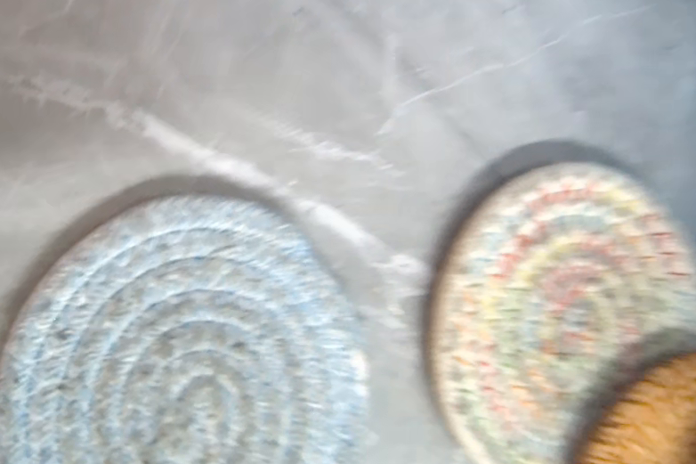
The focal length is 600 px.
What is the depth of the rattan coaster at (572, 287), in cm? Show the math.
Real size ~ 10.4 cm
Opposite edges: (450, 428), (656, 201)
Size in pixels = sqrt((656 - 450)**2 + (428 - 201)**2) = 307 px
Distance = focal length * real size / size in pixels = 600 * 10.4 / 307 = 20.3 cm
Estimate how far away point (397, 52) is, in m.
0.192
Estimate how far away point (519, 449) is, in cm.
19.0
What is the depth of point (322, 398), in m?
0.176
